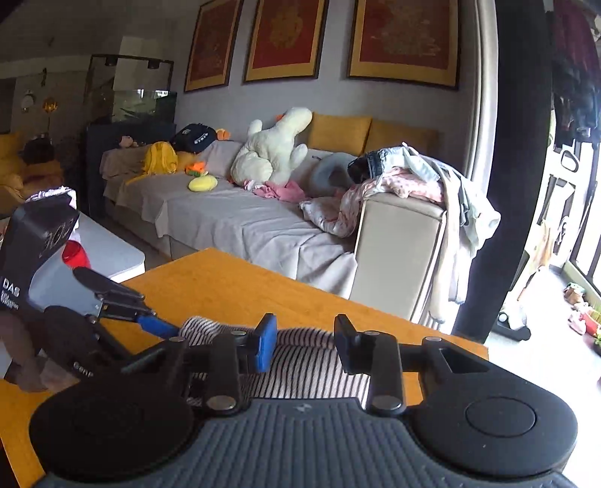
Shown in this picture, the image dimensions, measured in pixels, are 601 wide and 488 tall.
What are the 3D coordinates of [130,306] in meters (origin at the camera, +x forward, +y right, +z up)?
(0.219, -0.158, -0.048)

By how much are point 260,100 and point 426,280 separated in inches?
70.49

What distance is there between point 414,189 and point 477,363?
76.6cm

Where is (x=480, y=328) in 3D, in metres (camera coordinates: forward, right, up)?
(1.124, 0.857, -0.356)

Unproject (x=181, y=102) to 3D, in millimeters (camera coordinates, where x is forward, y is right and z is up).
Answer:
(2360, -1243, 1548)

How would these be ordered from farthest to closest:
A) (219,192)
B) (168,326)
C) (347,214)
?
(219,192)
(347,214)
(168,326)

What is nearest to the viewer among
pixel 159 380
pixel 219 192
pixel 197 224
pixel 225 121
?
pixel 159 380

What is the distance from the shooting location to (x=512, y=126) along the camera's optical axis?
0.81 metres

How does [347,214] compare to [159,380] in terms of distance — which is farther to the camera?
[347,214]

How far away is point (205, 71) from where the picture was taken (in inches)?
82.41

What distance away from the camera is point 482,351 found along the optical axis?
353 mm

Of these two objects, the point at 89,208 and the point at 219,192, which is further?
the point at 89,208

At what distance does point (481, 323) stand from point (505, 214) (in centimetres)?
52.6

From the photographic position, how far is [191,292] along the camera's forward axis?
0.43 meters

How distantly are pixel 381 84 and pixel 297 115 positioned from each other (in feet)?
1.77

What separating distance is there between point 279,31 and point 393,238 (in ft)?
6.13

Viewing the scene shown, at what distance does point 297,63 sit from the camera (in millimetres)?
1610

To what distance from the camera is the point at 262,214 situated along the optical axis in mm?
1143

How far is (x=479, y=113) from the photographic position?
81.7 cm

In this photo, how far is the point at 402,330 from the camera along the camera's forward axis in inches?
15.74

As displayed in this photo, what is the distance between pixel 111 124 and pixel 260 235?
211.5 cm

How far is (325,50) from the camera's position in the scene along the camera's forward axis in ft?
4.86

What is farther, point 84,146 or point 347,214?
point 84,146
